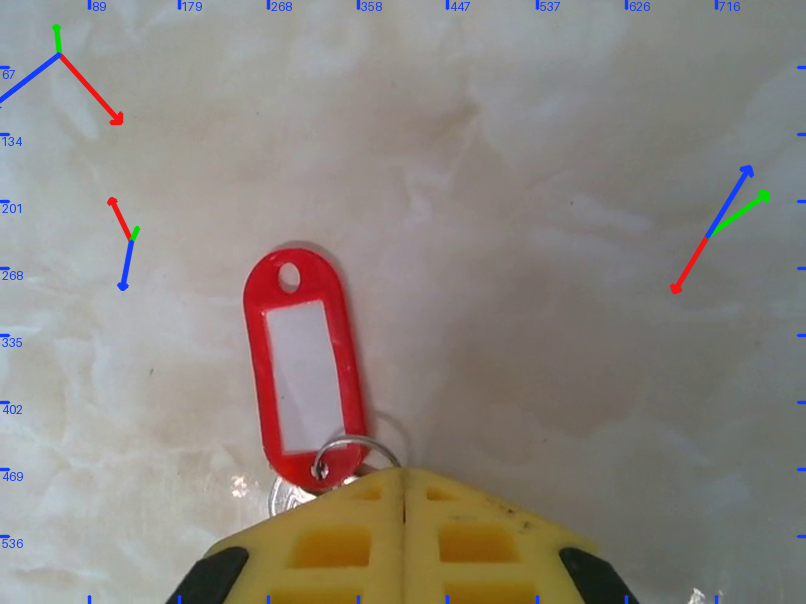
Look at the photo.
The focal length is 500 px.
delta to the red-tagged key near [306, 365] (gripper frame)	2.1 cm left, 1.7 cm up, 1.9 cm forward
